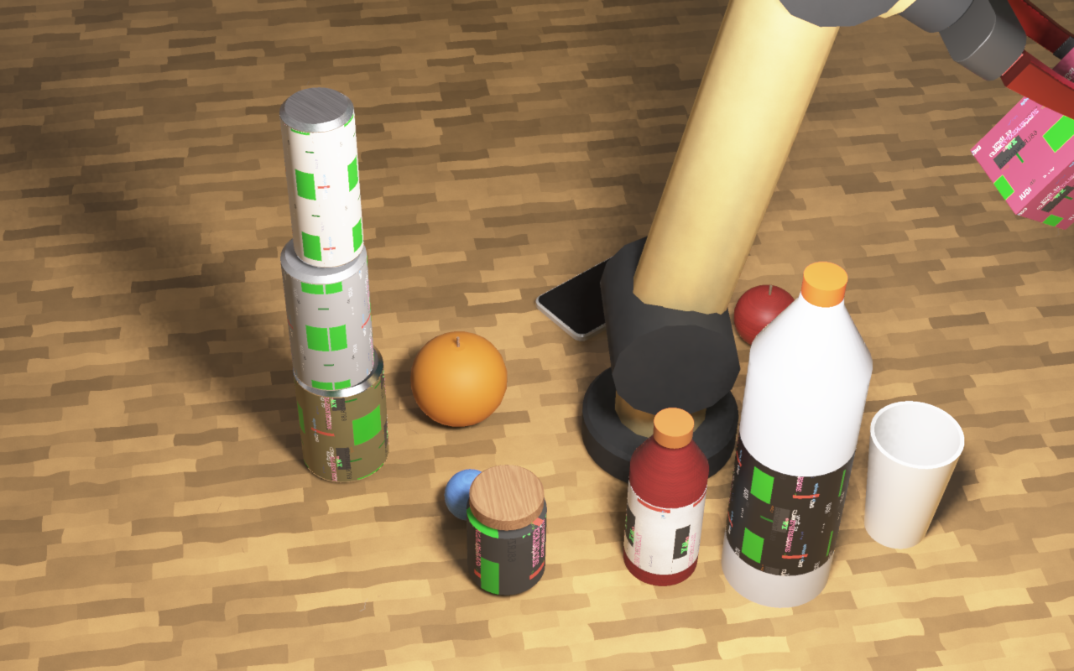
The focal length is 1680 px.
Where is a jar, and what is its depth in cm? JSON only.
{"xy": [506, 529], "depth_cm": 128.6}
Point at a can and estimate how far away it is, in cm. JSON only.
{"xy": [322, 176], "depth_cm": 121.3}
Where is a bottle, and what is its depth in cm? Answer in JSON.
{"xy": [665, 502], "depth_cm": 128.4}
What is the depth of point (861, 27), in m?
1.96
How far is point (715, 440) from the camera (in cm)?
142.3
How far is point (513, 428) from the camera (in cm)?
147.9
